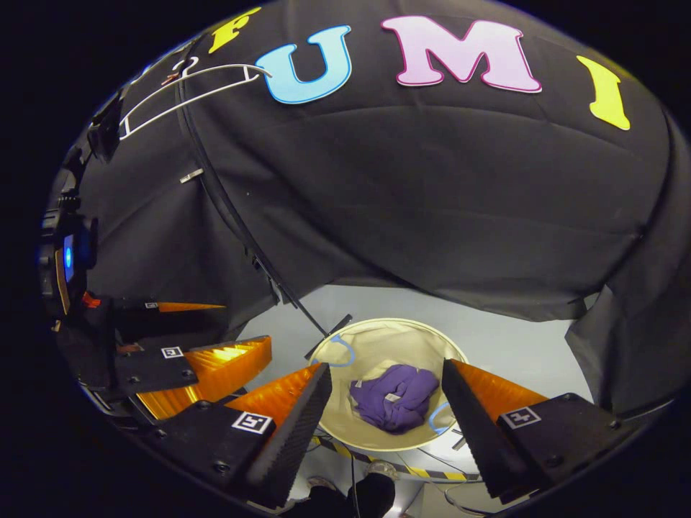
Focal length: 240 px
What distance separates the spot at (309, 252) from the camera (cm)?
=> roughly 110.1 centimeters
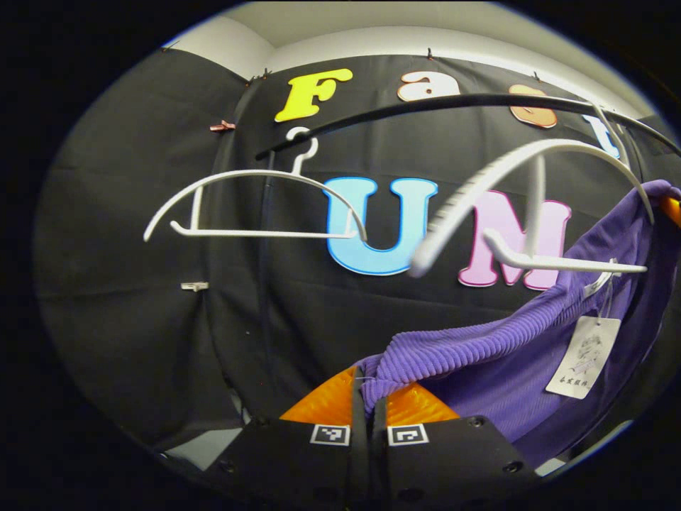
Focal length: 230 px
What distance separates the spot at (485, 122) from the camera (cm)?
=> roughly 49.7 centimeters
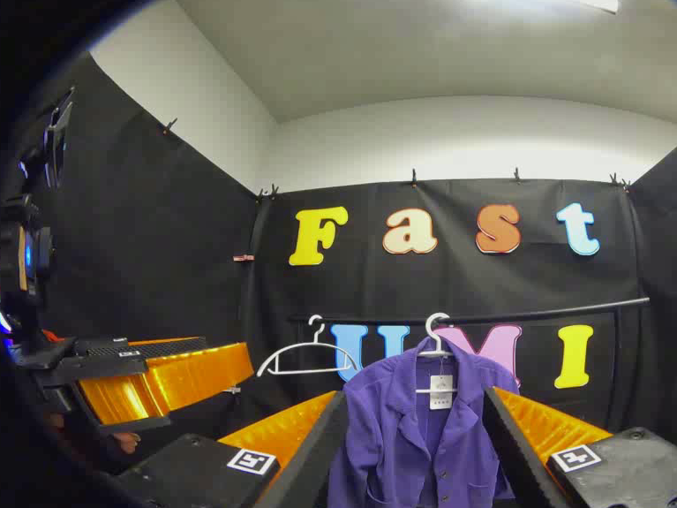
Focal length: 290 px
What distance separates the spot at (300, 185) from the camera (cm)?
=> roughly 193.1 centimeters
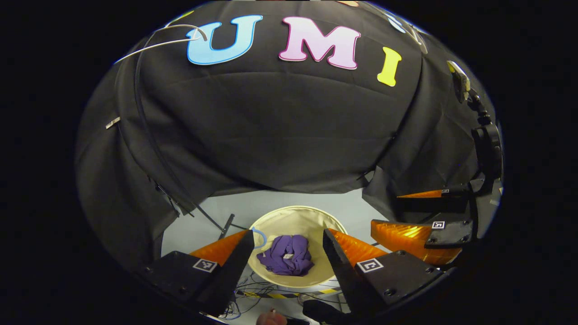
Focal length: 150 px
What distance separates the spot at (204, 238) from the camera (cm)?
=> roughly 76.5 centimeters
